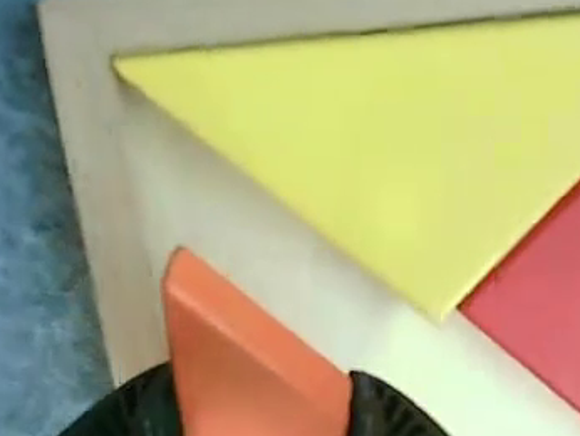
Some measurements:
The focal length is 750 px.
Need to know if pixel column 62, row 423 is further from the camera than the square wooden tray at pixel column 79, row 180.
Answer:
yes
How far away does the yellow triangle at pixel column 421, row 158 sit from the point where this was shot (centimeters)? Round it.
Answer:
The depth is 12 cm.
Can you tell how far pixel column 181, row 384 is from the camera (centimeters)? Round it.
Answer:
Roughly 11 cm.
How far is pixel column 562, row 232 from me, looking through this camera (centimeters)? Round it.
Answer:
It's 13 cm away.
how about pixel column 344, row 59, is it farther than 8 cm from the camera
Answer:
yes
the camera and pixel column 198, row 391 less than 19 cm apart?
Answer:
yes
